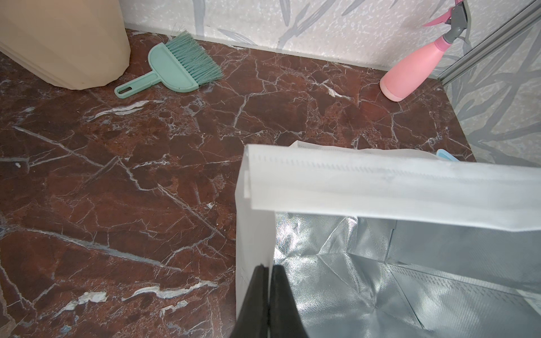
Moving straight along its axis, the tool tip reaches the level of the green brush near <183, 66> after 37.8 centimetres.
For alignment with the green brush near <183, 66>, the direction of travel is left.
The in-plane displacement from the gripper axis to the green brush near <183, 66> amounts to 17.9 centimetres left and 8.7 centimetres up.
